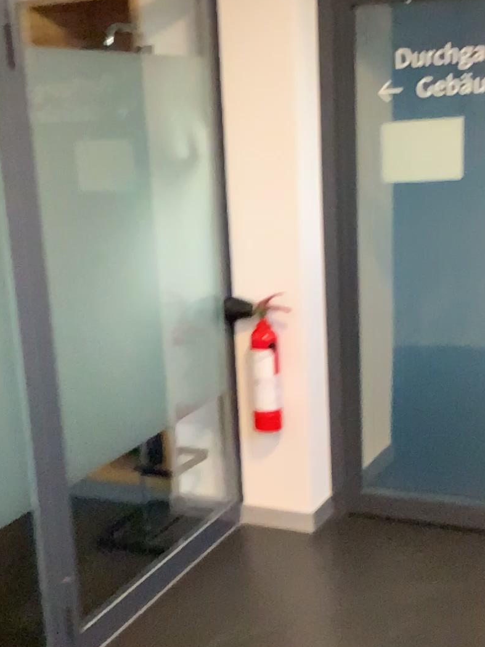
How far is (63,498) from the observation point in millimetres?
2841

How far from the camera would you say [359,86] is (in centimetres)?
405

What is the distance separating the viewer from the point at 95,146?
294 centimetres

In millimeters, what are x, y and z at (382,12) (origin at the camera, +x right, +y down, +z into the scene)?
(551, -1223, 3992)

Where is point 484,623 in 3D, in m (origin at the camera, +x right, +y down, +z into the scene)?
(0.75, 0.92, 3.06)

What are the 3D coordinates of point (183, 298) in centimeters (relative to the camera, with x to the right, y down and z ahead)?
(-23, -9, 382)

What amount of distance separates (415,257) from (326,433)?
0.73 meters

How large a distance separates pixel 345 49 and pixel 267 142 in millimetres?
697

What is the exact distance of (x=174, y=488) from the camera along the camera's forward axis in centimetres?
406

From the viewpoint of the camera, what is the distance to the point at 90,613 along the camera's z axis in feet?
10.4

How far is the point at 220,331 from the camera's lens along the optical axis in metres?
3.79

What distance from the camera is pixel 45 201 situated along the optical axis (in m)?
2.70

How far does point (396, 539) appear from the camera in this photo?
3729 millimetres

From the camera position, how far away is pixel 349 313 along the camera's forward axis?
3852mm
